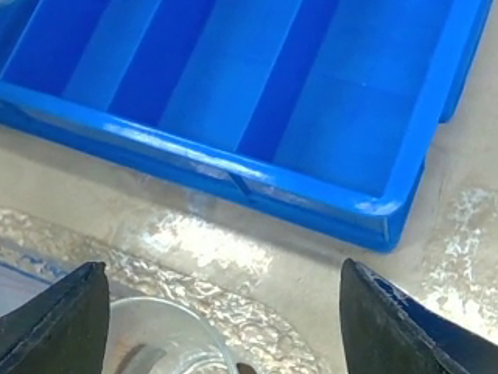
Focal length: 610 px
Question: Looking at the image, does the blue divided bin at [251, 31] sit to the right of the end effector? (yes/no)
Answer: yes

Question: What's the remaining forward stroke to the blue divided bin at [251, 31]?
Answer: ~26.2 centimetres

